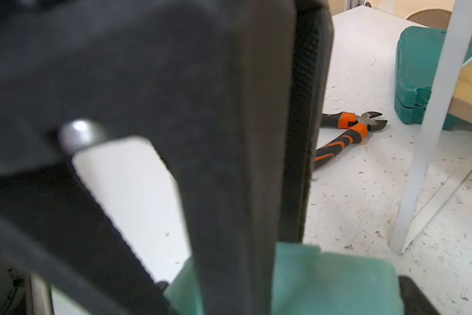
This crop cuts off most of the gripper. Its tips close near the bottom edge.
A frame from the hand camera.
**How far across, left or right, is the green case at [410, 66] from the jaws, in centimeters? Leave out the unit. Count left as positive.**
-17.9

**find the forward offset of the green case at [410, 66] from the fingertips along the approach axis
In centimeters, please. Leave out the unit.**
34.7

